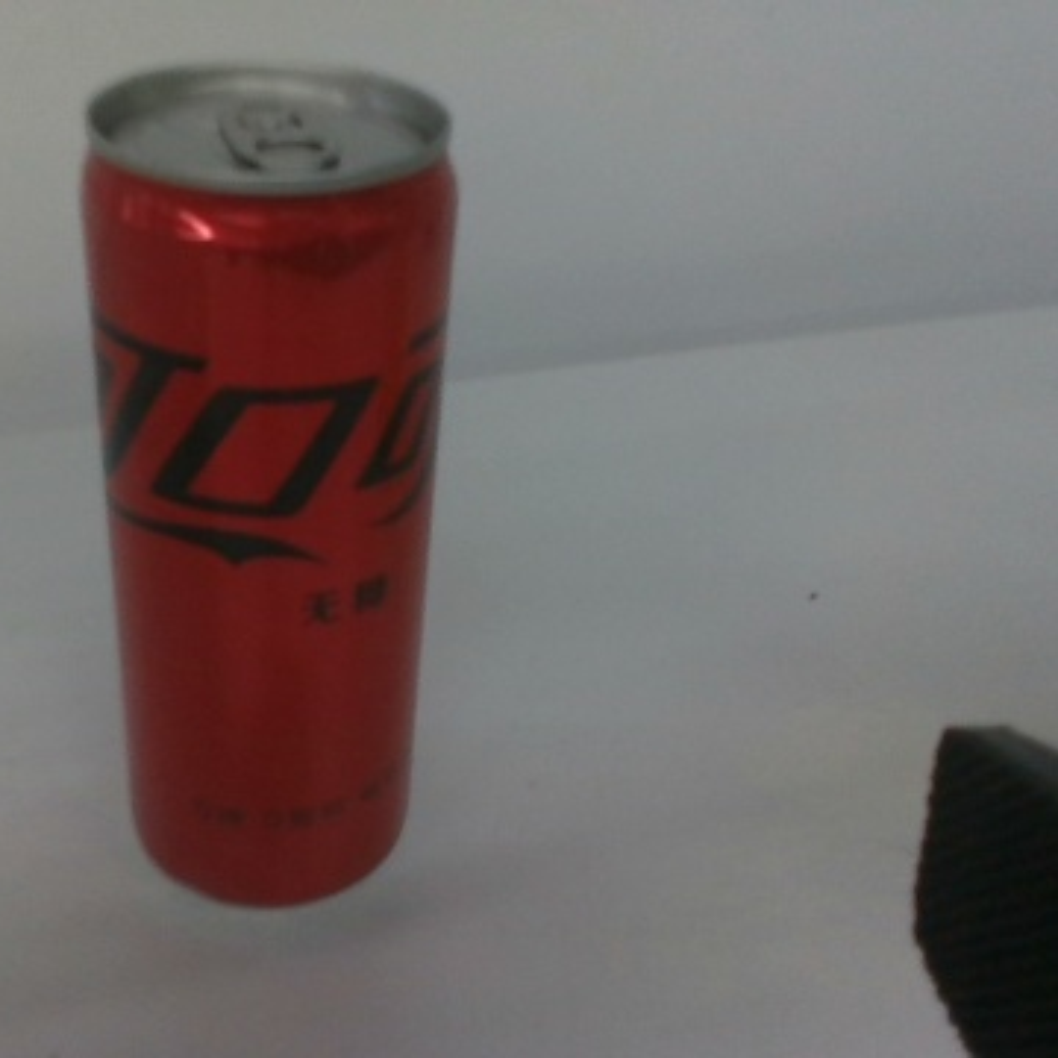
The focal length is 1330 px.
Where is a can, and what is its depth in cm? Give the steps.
Pixel: (268, 483)
Opposite edges: (107, 486), (433, 486)
Size in pixels = 433 - 107 = 326 px
True size ≈ 5.3 cm
Depth = focal length × true size / size in pixels = 1330 × 5.3 / 326 = 21.6 cm
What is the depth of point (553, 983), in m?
0.260
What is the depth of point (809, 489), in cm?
40.8
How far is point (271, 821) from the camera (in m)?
0.238
